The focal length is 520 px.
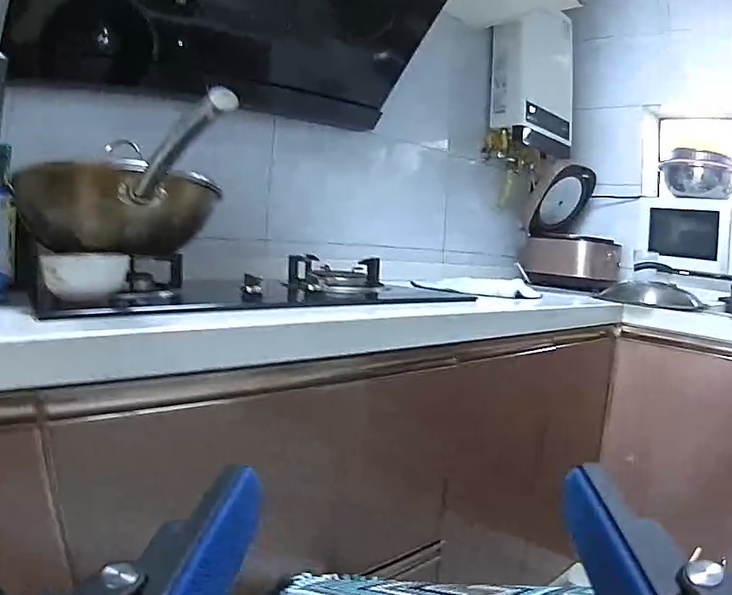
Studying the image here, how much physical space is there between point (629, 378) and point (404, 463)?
70.6 centimetres

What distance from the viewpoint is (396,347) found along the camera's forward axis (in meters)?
0.674

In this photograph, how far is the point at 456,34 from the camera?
1.494m

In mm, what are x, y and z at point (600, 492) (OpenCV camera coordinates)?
(52, 44, 103)

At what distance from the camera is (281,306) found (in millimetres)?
681

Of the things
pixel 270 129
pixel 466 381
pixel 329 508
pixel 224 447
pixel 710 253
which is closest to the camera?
pixel 224 447

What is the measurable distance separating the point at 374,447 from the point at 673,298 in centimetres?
89.7

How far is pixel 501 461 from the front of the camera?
889 mm

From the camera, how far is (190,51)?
0.892 metres

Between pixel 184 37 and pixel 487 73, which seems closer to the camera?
pixel 184 37

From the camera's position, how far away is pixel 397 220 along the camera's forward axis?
4.666ft

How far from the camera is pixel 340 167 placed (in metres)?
1.284

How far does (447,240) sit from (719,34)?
1255 mm

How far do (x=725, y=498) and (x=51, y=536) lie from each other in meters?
1.260

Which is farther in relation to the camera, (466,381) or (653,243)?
(653,243)

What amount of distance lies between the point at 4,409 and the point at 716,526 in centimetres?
133.0

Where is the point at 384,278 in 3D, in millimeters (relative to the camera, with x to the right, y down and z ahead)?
(49, -52, 1416)

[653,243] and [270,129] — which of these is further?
[653,243]

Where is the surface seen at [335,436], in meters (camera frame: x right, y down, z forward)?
(-0.039, 0.172, 0.634)

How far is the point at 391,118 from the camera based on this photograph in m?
1.372

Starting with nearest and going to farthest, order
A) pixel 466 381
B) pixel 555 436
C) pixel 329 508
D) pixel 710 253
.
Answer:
pixel 329 508
pixel 466 381
pixel 555 436
pixel 710 253

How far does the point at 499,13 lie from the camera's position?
4.634ft

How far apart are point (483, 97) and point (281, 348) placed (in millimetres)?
1345
